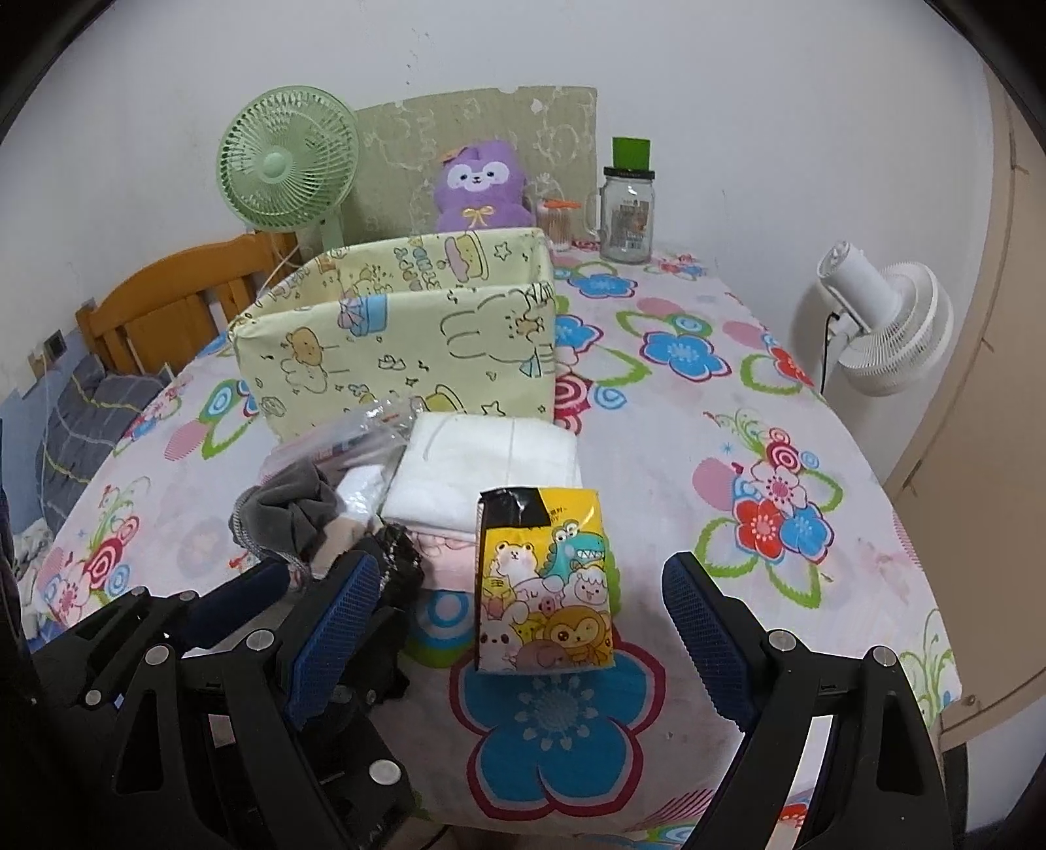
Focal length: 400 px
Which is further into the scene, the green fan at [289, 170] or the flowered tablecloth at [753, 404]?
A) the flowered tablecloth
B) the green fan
B
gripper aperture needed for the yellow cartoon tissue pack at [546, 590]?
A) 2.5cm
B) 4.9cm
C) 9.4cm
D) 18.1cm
B
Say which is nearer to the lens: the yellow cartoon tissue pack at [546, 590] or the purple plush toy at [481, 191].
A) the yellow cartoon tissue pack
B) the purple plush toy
A
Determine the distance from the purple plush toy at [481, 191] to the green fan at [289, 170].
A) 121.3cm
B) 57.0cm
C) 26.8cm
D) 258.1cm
C
